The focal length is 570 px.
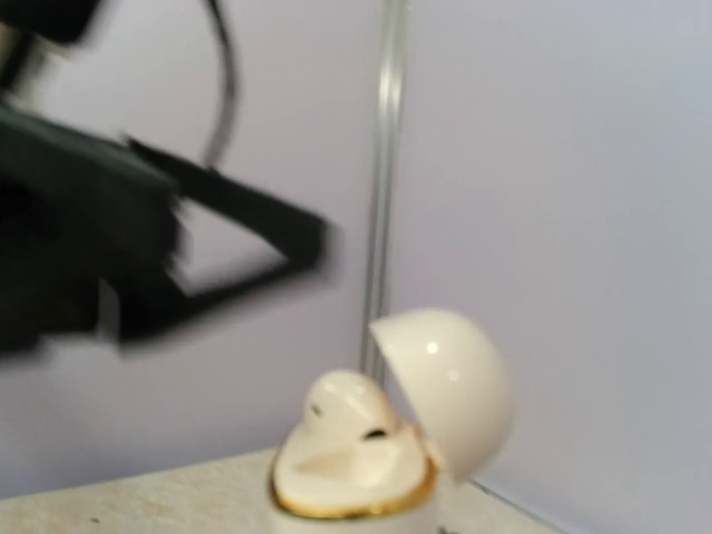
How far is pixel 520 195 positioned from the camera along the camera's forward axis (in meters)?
0.737

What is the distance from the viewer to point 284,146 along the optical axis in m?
0.843

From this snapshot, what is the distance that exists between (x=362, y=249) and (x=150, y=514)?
53.1 cm

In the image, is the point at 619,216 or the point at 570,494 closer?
the point at 619,216

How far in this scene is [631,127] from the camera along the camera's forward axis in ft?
1.972

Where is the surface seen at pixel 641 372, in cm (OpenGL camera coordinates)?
(33.1, -11.9, -59.9)

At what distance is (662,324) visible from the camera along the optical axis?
1.897ft

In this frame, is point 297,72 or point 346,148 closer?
point 297,72

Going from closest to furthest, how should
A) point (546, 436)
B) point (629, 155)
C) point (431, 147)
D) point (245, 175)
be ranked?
point (629, 155) < point (546, 436) < point (245, 175) < point (431, 147)

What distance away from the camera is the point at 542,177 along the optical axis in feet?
2.319

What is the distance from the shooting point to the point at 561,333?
0.689 metres

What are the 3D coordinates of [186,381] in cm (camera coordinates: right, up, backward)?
(-24.2, -16.7, -81.0)

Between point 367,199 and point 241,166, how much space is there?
0.777 ft

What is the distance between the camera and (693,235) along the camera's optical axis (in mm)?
546

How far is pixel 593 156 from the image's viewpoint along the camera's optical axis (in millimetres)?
644

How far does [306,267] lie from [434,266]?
74.6 centimetres

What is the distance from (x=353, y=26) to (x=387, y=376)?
59.8cm

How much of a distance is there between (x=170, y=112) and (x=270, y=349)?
389 mm

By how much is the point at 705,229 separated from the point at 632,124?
149mm

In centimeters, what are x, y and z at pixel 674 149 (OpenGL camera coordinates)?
(35.2, 12.8, -56.0)

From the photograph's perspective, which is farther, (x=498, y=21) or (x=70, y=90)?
(x=498, y=21)

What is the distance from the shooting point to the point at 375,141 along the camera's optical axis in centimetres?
93.6

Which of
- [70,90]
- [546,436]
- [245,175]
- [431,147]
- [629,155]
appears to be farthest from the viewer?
[431,147]
